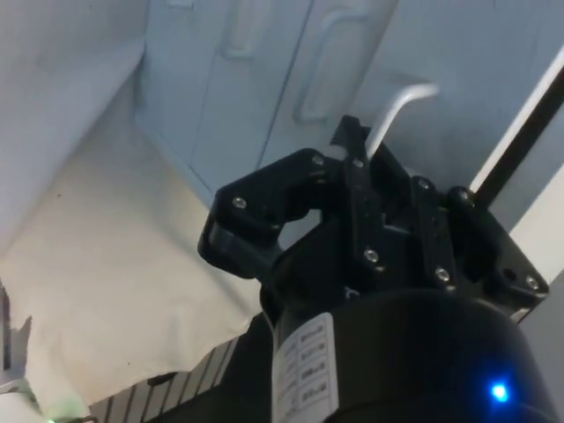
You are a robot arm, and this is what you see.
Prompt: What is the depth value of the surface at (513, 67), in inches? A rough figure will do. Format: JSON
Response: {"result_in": 9}

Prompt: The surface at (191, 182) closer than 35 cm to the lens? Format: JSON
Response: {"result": false}

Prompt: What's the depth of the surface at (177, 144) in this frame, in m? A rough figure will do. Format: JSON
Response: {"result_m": 0.47}

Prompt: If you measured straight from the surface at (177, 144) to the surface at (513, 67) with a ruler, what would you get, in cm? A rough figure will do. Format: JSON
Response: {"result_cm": 31}

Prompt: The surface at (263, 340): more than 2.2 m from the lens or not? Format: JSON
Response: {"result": false}

